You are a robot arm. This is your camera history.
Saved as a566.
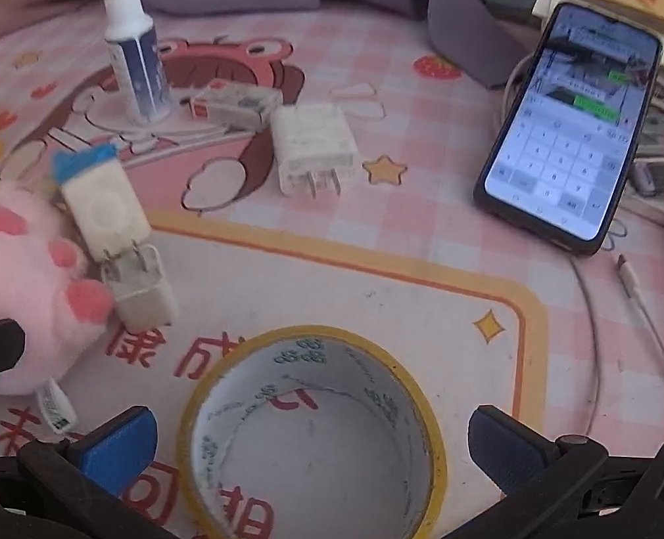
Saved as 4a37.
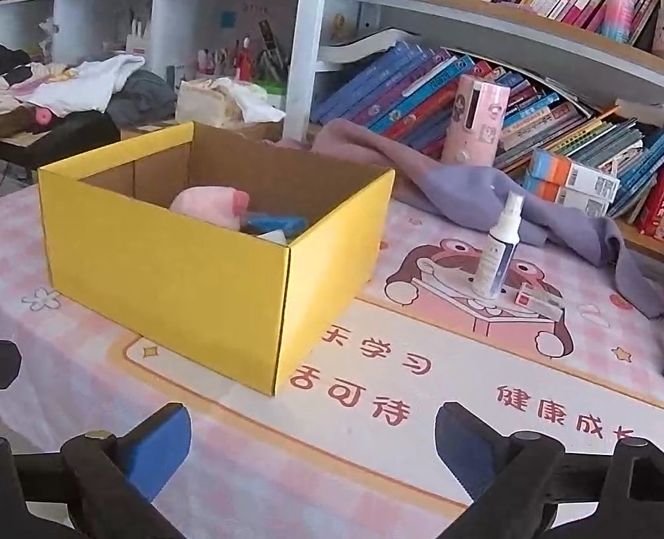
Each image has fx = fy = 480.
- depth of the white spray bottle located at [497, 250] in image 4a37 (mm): 484
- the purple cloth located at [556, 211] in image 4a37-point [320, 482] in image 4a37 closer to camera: point [320, 482] in image 4a37
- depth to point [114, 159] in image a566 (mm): 202
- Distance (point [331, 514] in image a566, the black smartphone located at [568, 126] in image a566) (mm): 230
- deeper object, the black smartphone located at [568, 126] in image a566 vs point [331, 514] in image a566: black smartphone located at [568, 126] in image a566
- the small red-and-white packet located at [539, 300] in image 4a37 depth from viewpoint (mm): 525
